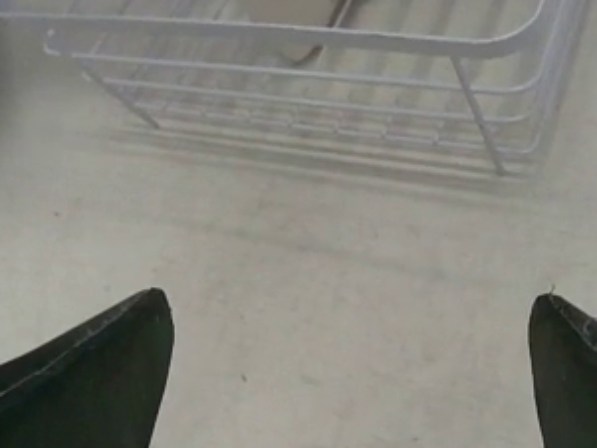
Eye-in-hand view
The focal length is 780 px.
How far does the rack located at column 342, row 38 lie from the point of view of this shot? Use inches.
13.1 inches

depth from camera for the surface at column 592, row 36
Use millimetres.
423 millimetres

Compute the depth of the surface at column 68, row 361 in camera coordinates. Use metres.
0.108 metres

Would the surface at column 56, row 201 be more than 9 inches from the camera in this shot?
yes

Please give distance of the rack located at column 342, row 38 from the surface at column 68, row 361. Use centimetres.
25.0 centimetres

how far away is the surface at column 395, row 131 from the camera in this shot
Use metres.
0.442 metres

